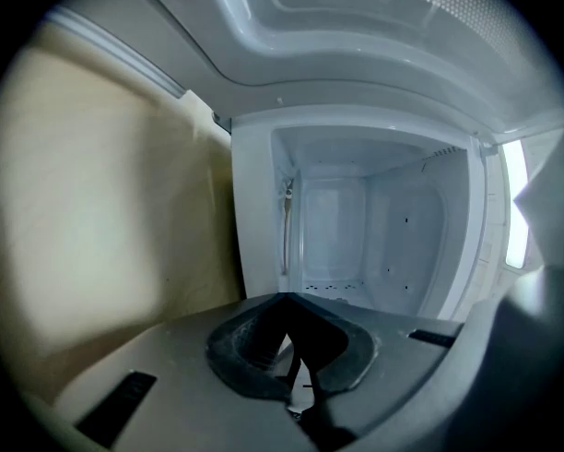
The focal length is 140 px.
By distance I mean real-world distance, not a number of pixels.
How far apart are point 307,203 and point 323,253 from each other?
147 mm

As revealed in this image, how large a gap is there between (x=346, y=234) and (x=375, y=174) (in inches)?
6.70

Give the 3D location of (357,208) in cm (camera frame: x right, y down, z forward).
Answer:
(20.0, -4.8, 34.2)

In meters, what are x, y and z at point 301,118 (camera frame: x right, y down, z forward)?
(0.015, -0.085, 0.093)

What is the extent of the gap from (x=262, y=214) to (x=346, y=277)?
37.2cm

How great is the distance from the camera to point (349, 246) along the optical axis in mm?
364

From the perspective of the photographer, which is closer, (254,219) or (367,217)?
(254,219)

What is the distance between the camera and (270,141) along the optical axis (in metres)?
0.10

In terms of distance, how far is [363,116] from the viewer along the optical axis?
0.07 meters

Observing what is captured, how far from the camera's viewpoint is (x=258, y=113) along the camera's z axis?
0.10 m

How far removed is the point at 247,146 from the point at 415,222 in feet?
0.85

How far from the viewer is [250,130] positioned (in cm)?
9.8

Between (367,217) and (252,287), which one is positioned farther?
(367,217)

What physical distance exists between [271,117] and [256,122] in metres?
0.01

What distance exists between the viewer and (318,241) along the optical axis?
0.38 m

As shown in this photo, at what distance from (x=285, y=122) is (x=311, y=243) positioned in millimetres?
321

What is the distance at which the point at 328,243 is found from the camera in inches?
14.64

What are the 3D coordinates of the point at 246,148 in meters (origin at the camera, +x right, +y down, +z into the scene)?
(-0.028, -0.061, 0.101)

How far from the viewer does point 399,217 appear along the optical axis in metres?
0.22

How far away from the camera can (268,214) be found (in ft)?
0.36
